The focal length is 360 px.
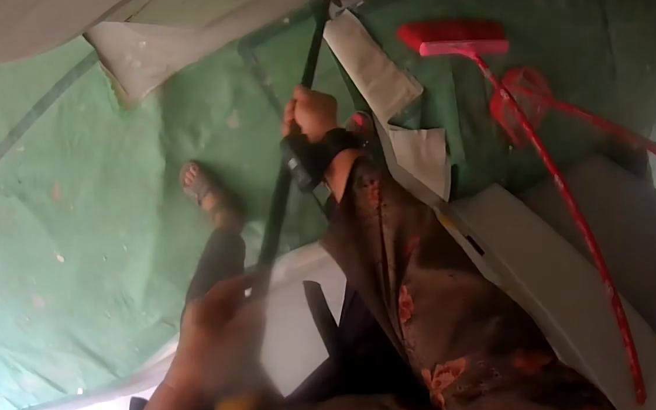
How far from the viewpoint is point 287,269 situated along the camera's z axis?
101.6cm

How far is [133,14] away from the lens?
0.231 meters

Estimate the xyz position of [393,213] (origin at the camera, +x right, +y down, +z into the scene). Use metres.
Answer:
(0.064, 0.008, 0.351)

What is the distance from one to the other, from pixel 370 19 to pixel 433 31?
0.177 meters

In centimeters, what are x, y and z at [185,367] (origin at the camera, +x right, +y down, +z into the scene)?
(-12.0, 14.0, 27.0)

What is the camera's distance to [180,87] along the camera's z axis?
0.831m

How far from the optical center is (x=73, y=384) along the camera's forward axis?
1.289m

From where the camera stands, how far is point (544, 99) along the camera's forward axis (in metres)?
1.079

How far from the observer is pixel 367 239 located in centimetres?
35.4

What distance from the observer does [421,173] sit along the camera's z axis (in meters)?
1.076

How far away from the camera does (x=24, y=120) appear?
741 mm

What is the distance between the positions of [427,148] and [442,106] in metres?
0.140

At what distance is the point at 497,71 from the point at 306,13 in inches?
23.77

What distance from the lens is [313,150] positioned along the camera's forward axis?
434mm

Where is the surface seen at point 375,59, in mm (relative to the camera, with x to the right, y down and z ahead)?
(138, -398, 928)
